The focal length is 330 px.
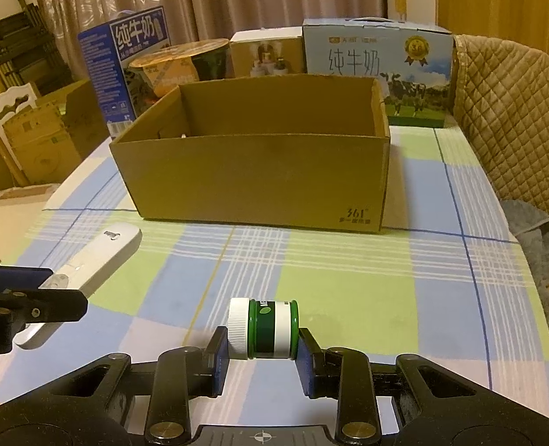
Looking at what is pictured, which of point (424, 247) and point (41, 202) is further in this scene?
point (41, 202)

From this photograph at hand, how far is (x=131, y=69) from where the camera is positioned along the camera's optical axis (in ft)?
1.785

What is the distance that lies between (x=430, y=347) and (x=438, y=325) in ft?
0.087

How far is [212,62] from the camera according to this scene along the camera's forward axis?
1.794 feet

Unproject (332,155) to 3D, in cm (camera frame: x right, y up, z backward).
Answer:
(5.8, 6.8, -32.3)

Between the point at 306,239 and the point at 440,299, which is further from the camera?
the point at 306,239

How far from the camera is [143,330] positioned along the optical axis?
0.308m

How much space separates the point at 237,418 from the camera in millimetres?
234

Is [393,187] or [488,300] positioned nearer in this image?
[488,300]

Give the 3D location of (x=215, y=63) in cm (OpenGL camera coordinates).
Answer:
(-10.6, 30.0, -55.5)

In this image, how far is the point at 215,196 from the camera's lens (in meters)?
0.393

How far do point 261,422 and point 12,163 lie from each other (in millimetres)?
1580

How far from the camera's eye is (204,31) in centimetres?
131.4

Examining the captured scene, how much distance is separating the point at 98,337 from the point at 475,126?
788 mm

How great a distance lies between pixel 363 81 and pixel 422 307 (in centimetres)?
33.4

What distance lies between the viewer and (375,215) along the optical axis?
364mm

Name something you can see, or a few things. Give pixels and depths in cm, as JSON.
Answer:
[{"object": "white lid", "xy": [239, 328], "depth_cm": 12.5}]

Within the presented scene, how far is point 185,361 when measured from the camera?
0.288ft
